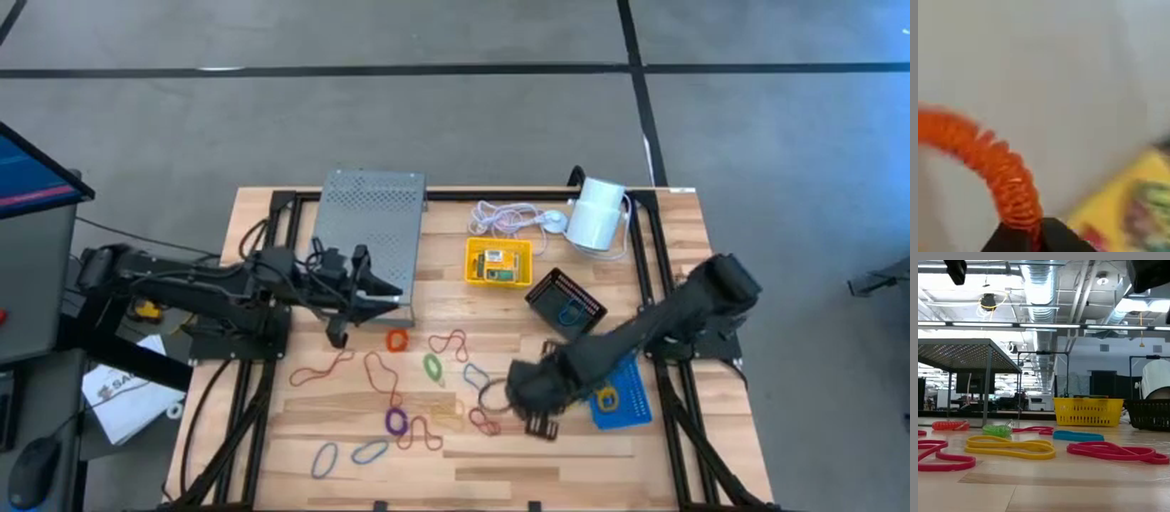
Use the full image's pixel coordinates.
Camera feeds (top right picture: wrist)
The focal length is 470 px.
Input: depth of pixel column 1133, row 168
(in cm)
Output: approximately 19.2 centimeters
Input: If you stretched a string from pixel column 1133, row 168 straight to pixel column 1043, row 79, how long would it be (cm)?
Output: approximately 5.1 centimeters
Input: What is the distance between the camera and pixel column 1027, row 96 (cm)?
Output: approximately 19.5 centimeters
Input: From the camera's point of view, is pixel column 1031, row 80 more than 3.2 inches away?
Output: yes
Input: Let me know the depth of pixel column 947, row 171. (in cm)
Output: approximately 19.9 centimeters
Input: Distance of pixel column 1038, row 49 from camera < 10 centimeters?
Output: no
